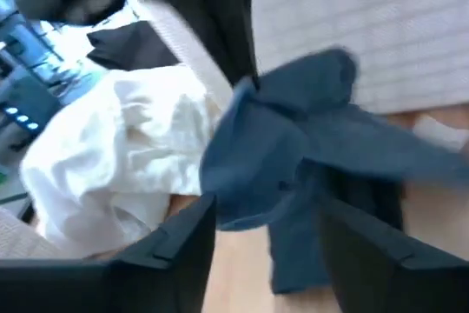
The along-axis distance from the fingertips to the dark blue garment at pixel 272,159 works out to 1.1 inches.
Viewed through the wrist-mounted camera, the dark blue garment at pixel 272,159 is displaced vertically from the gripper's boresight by 0.4 inches up.
